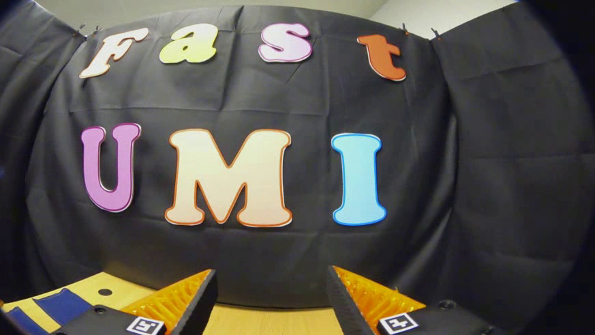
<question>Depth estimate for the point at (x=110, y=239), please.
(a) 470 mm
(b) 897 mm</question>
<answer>(a) 470 mm</answer>
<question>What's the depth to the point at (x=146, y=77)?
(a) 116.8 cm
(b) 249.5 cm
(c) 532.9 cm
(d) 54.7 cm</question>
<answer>(d) 54.7 cm</answer>
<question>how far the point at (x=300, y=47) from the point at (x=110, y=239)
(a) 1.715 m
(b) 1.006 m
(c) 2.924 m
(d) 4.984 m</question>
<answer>(b) 1.006 m</answer>
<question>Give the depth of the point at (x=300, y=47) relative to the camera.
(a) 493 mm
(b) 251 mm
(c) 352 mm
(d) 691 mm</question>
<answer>(d) 691 mm</answer>
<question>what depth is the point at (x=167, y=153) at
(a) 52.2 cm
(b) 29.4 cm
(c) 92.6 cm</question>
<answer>(a) 52.2 cm</answer>
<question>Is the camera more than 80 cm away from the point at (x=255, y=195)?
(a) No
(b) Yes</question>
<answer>(a) No</answer>
